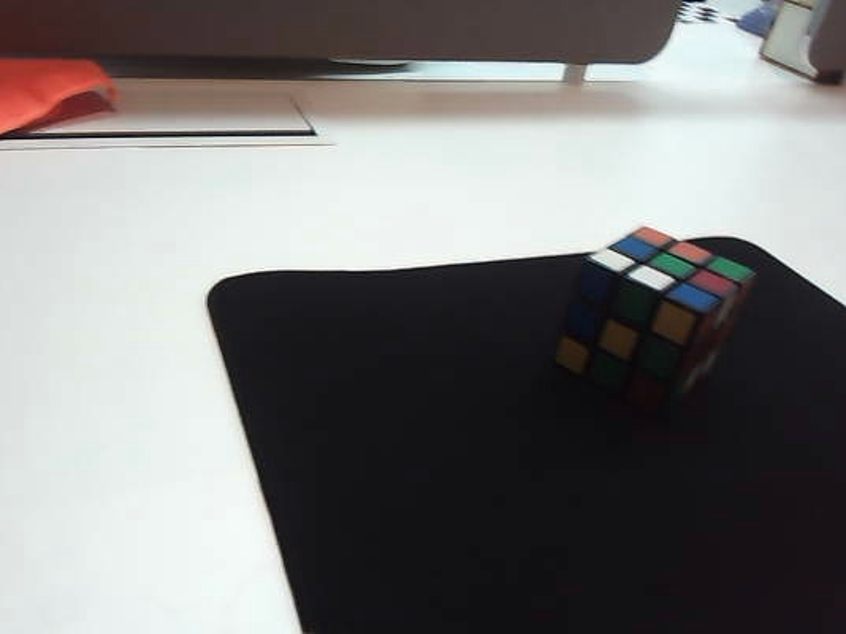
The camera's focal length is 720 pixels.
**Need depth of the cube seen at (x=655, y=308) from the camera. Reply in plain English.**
Looking through the camera, the cube seen at (x=655, y=308) is about 0.302m away.

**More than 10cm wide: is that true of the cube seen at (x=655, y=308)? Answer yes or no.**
No

